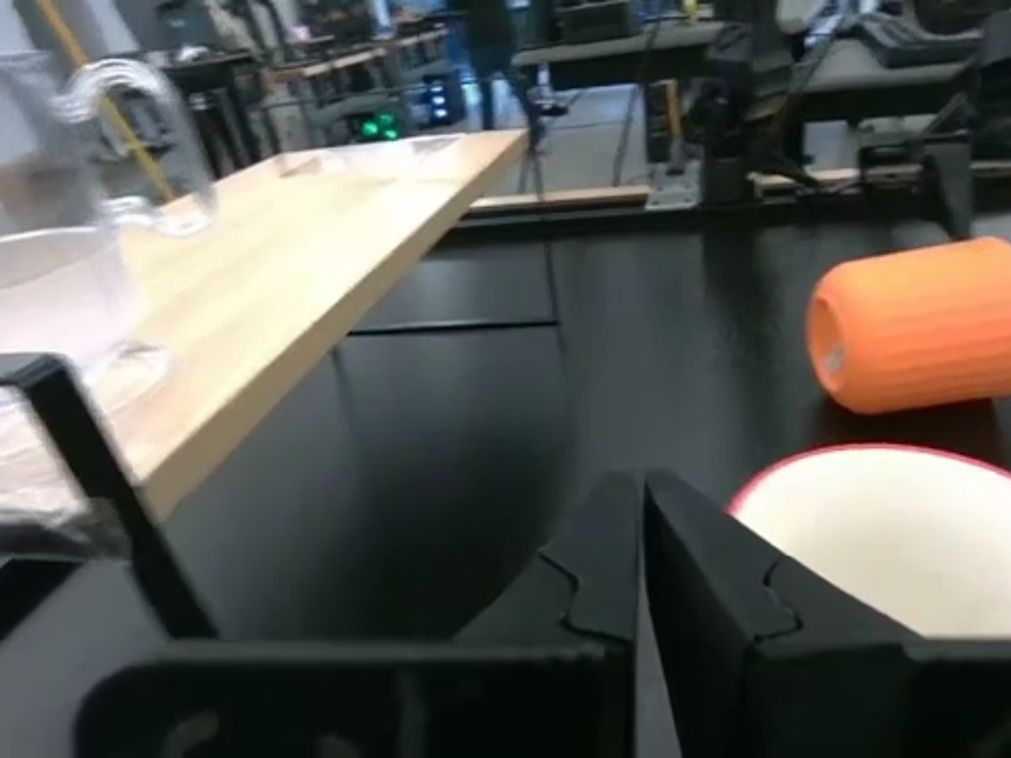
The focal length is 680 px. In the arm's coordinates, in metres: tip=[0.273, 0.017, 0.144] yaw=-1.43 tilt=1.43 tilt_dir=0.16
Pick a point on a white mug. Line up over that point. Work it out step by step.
White mug: pixel (940, 535)
Where the gripper would land: below the picture
Gap right in the picture ≈ 0.070 m
Gap up in the picture ≈ 0.037 m
Picture right, in the arm's axes = (cos(yaw), sin(yaw)) = (cos(-1.43), sin(-1.43)) = (0.140, -0.990)
Picture up, in the arm's axes = (-sin(yaw), cos(yaw)) = (0.990, 0.140)
Move = gap right * picture right + gap up * picture up = 0.070 * (0.140, -0.990) + 0.037 * (0.990, 0.140) = (0.046, -0.064) m
Goal = tip + move = (0.273, 0.017) + (0.046, -0.064) = (0.319, -0.047) m
Length of the move = sqrt(0.046^2 + (-0.064)^2) = 0.079 m
Lined up before moving (within 0.02 m)? 0.079 >= 0.02, so no
